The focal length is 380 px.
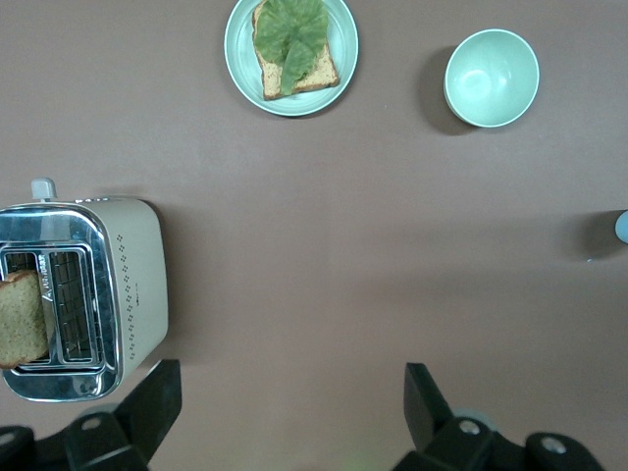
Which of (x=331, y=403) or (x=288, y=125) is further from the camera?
(x=331, y=403)

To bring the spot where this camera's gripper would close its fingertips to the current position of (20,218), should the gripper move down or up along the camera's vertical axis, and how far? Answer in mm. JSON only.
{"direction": "up", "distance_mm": 87}

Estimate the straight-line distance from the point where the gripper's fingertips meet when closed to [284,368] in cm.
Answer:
52.2

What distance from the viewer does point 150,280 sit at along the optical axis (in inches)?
21.90

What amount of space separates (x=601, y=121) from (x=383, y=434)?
2.090 ft

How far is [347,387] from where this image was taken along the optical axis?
664 millimetres

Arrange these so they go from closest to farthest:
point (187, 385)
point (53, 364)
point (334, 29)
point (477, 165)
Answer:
point (53, 364) < point (334, 29) < point (477, 165) < point (187, 385)

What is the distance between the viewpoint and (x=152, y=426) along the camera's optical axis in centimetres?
12.6

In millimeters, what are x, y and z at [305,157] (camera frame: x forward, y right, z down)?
(607, -18, -131)

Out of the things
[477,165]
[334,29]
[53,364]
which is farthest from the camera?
[477,165]

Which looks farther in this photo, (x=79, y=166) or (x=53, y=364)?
(x=79, y=166)

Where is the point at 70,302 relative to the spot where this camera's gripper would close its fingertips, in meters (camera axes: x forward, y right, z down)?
(0.308, -0.299, 0.017)

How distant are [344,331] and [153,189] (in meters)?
0.393

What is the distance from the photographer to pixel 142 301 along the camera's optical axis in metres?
0.529

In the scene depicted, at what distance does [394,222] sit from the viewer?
622 mm

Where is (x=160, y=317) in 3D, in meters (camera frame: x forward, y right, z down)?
(0.592, -0.245, 0.121)

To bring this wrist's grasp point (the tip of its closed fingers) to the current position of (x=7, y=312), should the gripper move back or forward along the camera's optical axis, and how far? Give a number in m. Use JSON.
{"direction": "forward", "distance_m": 0.267}

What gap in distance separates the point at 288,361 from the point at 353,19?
564mm

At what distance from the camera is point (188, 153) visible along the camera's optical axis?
1.986 ft

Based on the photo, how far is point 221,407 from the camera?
2.195 ft

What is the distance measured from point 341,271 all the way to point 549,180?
0.368m

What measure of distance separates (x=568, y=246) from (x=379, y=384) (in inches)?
15.55

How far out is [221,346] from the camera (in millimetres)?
653

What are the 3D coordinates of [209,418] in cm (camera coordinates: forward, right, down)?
(67.2, -19.1, 31.8)

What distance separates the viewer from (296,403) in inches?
26.31

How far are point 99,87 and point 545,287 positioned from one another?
2.608 feet

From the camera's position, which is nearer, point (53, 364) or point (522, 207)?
point (53, 364)
